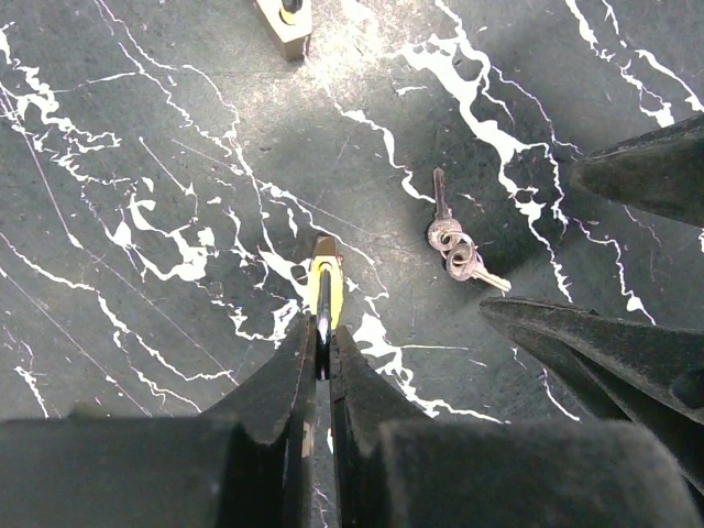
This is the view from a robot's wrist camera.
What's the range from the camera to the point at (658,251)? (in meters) 0.217 m
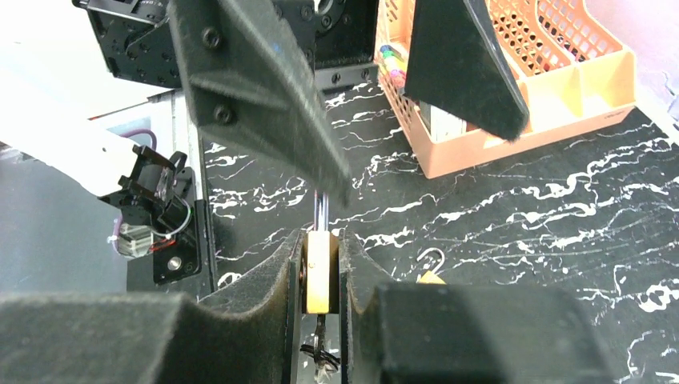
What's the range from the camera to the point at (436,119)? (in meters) 0.452 m
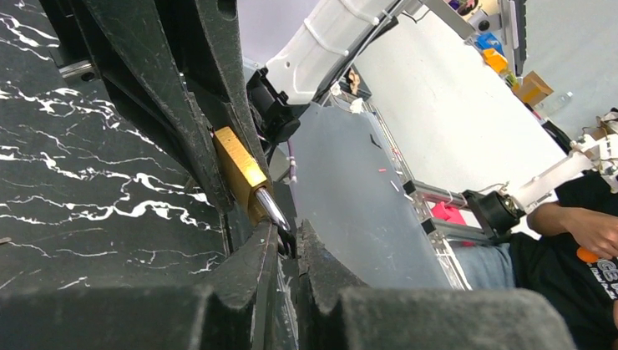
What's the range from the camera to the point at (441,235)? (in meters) 0.832 m
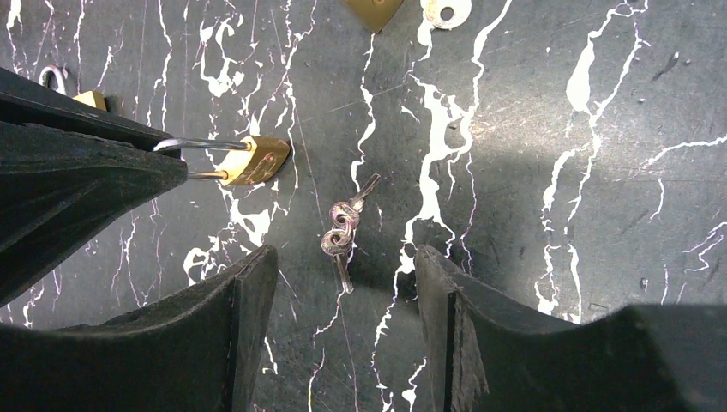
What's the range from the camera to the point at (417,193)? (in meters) 0.178 m
